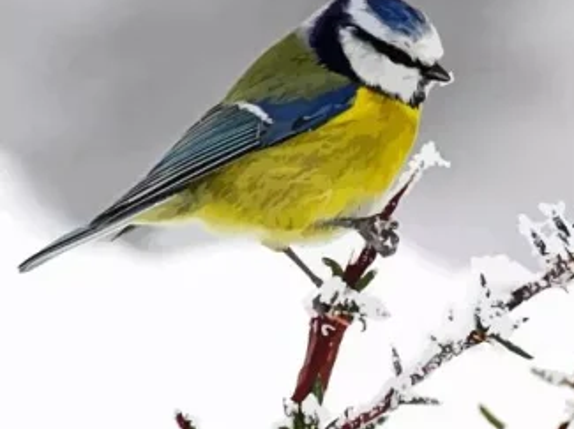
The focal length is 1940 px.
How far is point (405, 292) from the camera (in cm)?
46.6
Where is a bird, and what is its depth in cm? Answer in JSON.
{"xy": [297, 136], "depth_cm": 46.5}
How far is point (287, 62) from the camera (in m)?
0.488
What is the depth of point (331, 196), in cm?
45.0
